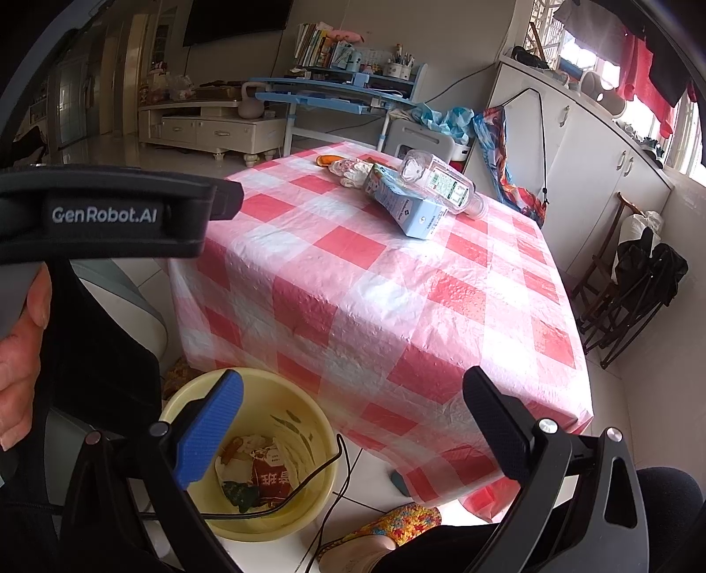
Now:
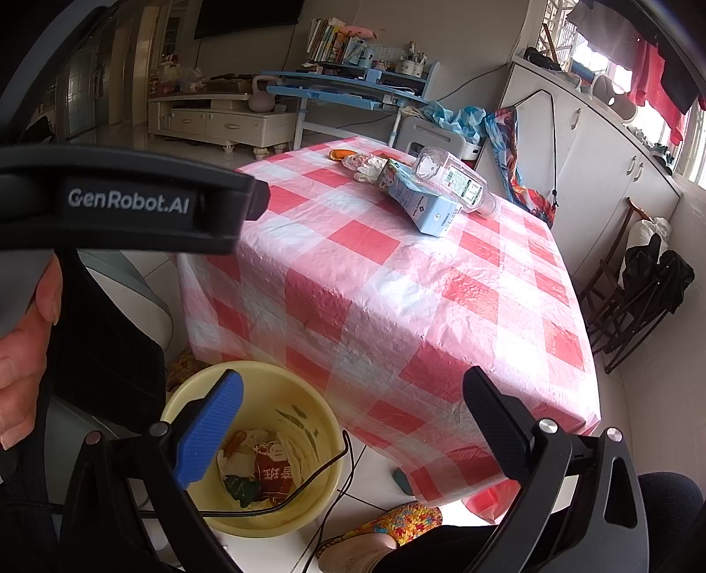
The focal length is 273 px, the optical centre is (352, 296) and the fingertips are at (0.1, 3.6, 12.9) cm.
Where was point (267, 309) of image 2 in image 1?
[256, 316]
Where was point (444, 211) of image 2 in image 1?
[429, 214]
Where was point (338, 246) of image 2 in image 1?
[324, 252]
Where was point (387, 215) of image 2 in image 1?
[373, 220]
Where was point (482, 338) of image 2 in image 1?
[468, 339]
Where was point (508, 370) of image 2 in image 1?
[496, 369]
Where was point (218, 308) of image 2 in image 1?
[210, 316]
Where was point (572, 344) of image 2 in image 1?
[563, 341]
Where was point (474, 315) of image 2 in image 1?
[460, 316]
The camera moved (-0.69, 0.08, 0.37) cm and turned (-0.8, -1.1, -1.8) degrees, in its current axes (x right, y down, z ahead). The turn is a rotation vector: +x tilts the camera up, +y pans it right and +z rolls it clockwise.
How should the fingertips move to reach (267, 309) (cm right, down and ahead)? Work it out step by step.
Match in image 1: (256, 316)
Lens distortion: small
Corrected for the turn = (256, 316) rotated by (0.8, 1.1, 1.8) degrees = (261, 309)
Disparity in x = 261 - 267 = -6 px, too small to triangulate
Estimated depth ≈ 25.7 cm
Right of the camera ≈ -8.4 cm
Down from the camera ≈ 1.3 cm
Offset = (right, down, depth) - fingertips = (-8.4, 1.3, 25.7) - (0.1, 3.6, 12.9) = (-8.5, -2.3, 12.8) cm
Would the fingertips close on that exact spot? no
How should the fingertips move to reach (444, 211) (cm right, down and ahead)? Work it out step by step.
Match in image 1: (429, 214)
Lens distortion: small
Corrected for the turn = (429, 214) rotated by (0.8, 1.1, 1.8) degrees = (438, 212)
Disparity in x = 438 - 444 = -6 px, too small to triangulate
Estimated depth ≈ 26.5 cm
Right of the camera ≈ 9.6 cm
Down from the camera ≈ -8.9 cm
Offset = (right, down, depth) - fingertips = (9.6, -8.9, 26.5) - (0.1, 3.6, 12.9) = (9.5, -12.5, 13.6) cm
Would the fingertips close on that exact spot? no
